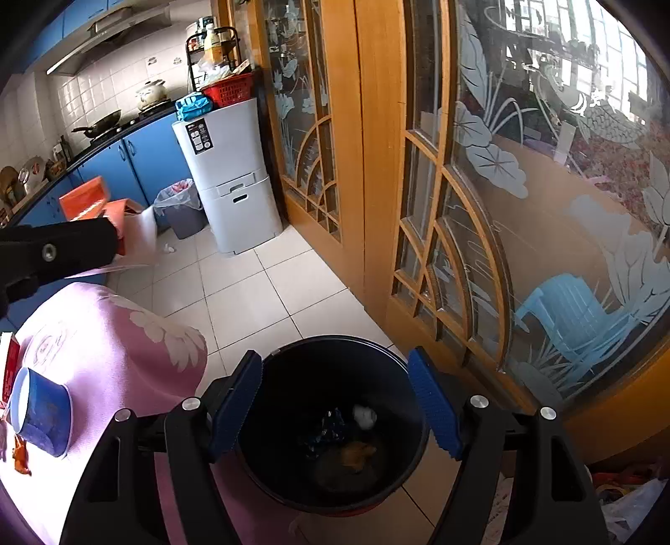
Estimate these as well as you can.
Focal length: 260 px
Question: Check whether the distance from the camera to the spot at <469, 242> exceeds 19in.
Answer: nope

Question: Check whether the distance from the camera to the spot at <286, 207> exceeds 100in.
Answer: nope

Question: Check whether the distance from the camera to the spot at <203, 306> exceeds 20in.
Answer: yep

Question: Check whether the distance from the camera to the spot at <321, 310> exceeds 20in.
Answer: yep

